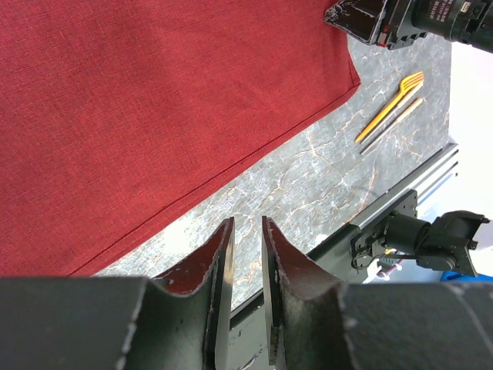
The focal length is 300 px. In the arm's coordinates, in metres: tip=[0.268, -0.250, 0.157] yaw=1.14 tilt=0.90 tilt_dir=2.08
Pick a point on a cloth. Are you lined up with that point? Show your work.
Cloth: at (139, 103)
Spot straight below the gripper: (149, 181)
Offset right in the picture ~ -0.005 m
Offset up in the picture ~ 0.066 m
Picture right, in the arm's axes = (cos(yaw), sin(yaw)) = (cos(1.14), sin(1.14)) = (0.418, 0.909)
Picture up, in the arm's axes = (-sin(yaw), cos(yaw)) = (-0.909, 0.418)
Move = offset right * picture right + offset up * picture up = -0.005 * (0.418, 0.909) + 0.066 * (-0.909, 0.418) = (-0.062, 0.023) m
New position = tip + move = (0.268, -0.250) + (-0.062, 0.023) = (0.206, -0.227) m
Length of the move = sqrt((-0.062)**2 + 0.023**2) = 0.066 m
Lined up (within 0.02 m)? 0.066 >= 0.02, so no
